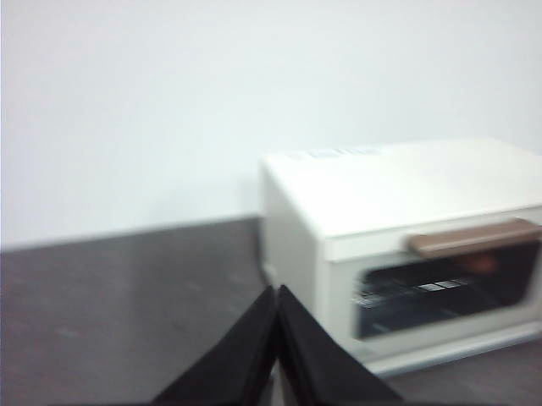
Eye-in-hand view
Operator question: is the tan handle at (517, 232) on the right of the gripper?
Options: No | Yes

Yes

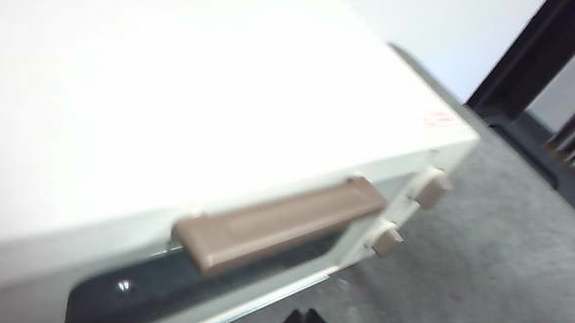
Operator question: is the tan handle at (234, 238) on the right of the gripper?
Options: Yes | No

No

